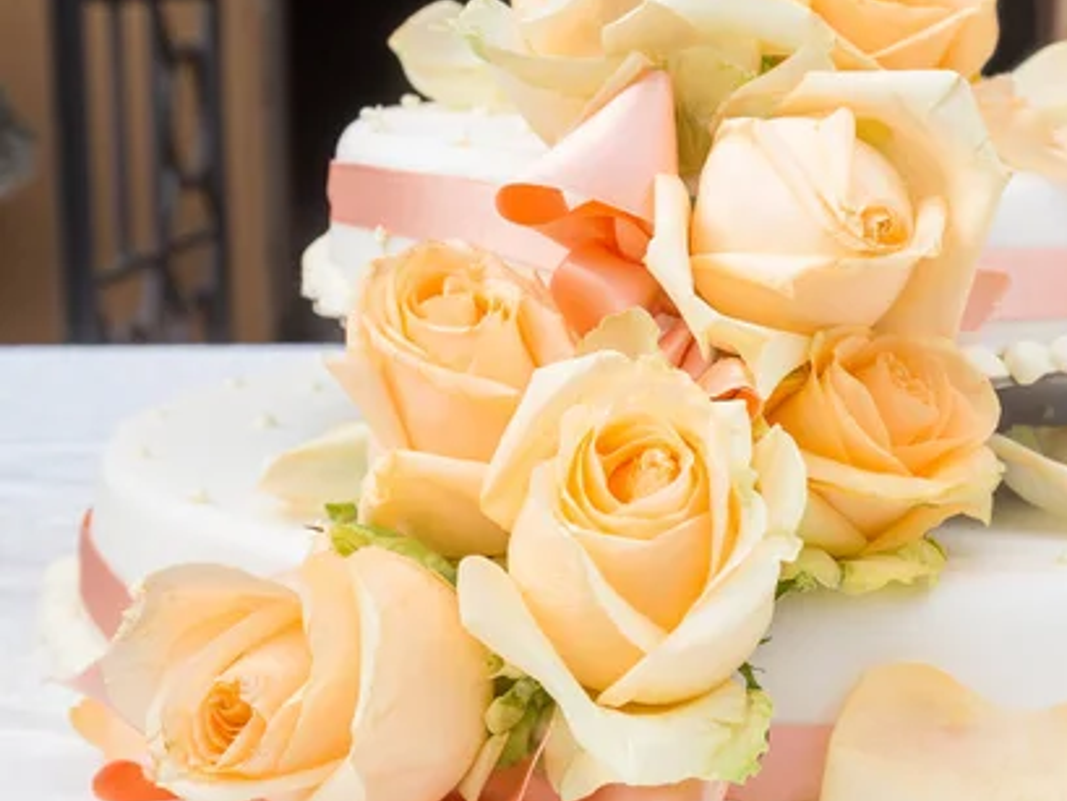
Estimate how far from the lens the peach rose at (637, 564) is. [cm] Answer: approx. 71.9 cm
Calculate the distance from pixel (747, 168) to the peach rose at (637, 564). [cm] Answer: approx. 10.8 cm
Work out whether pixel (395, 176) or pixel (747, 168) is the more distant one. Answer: pixel (395, 176)
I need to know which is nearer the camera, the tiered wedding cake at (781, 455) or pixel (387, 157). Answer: the tiered wedding cake at (781, 455)
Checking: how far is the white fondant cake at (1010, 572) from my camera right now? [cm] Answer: approx. 81.4 cm
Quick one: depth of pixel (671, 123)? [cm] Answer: approx. 78.7 cm
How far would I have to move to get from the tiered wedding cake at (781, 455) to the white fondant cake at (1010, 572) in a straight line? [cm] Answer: approx. 10.1 cm
